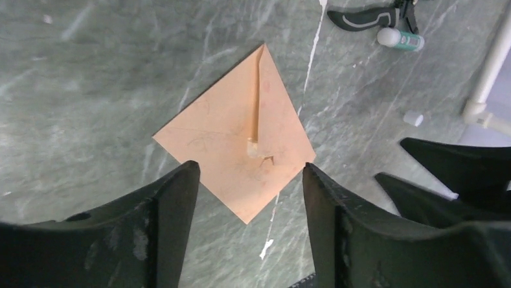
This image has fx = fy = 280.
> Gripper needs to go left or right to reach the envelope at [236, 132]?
left
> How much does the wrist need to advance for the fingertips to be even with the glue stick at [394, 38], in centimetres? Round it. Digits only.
19
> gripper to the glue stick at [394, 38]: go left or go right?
right
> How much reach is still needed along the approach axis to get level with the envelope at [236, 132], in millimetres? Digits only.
75
